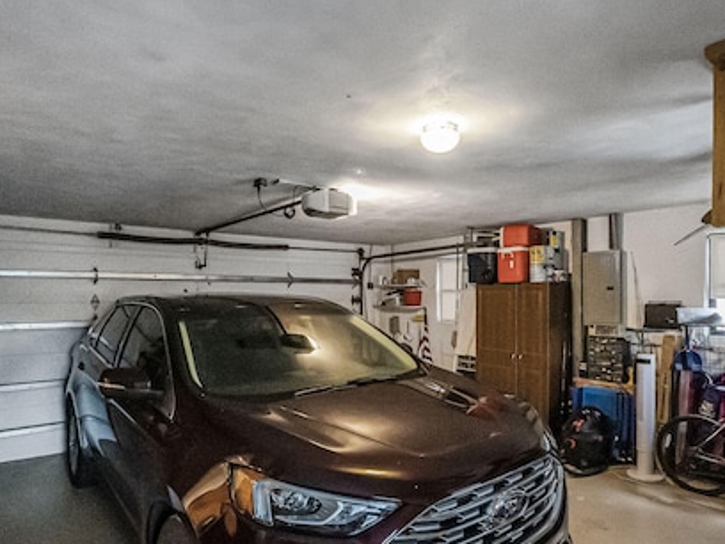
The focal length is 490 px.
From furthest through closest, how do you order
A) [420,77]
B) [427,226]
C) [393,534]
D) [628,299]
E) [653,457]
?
[427,226] → [628,299] → [653,457] → [420,77] → [393,534]

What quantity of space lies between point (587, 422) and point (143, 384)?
3.97 meters

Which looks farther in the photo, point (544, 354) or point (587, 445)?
point (544, 354)

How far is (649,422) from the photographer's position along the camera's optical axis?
13.9ft

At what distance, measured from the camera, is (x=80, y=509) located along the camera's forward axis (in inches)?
144

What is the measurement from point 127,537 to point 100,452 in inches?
24.5

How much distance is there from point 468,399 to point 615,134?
1.58 meters

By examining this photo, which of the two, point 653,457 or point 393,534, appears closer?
point 393,534

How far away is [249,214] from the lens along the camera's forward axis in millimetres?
4872

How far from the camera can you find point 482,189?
3.88 metres

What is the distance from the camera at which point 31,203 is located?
174 inches

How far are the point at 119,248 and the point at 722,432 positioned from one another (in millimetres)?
6163

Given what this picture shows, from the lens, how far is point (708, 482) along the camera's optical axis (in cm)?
400

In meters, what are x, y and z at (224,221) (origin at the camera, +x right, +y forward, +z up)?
(-1.46, 5.34, 0.52)

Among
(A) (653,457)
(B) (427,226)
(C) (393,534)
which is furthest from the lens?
(B) (427,226)

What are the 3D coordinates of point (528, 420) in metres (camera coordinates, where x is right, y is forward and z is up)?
(0.74, 2.11, -0.66)

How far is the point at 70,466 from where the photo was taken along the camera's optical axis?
14.2 ft

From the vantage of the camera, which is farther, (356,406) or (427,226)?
(427,226)

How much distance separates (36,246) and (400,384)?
4.52 m

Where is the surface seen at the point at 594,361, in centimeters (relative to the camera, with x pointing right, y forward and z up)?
(249, 509, -97)

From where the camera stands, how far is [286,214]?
15.1 feet

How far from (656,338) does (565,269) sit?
1202 mm

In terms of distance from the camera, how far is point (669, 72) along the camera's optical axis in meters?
1.86
